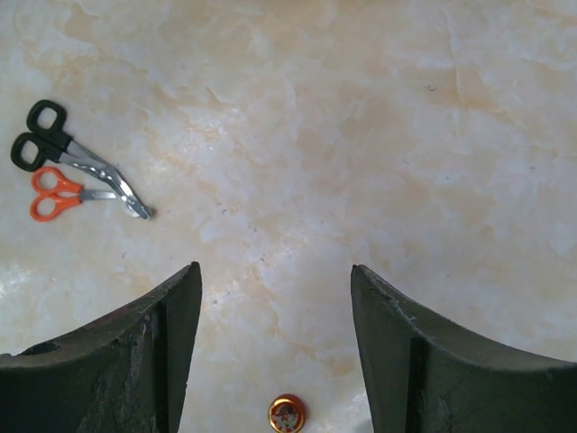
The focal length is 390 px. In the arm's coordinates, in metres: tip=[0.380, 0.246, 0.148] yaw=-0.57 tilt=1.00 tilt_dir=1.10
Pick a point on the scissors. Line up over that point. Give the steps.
Scissors: at (59, 149)
Spot straight below the gripper: (305, 271)
Error right in the image ~ -0.205 m
Error up in the image ~ 0.098 m
Image right, in the arm's axes = (cos(yaw), sin(yaw)) = (cos(-0.57), sin(-0.57)) = (0.842, -0.540)
Image up, in the arm's axes = (-sin(yaw), cos(yaw)) = (0.540, 0.842)
Move = error right * image right + error up * image up = -0.205 * (0.842, -0.540) + 0.098 * (0.540, 0.842) = (-0.120, 0.193) m
Target = tip + move = (0.380, 0.246) + (-0.120, 0.193) = (0.260, 0.439) m
Length of the move = sqrt((-0.120)**2 + 0.193**2) = 0.227 m
Lined up before moving (within 0.02 m)? 0.227 >= 0.02, so no
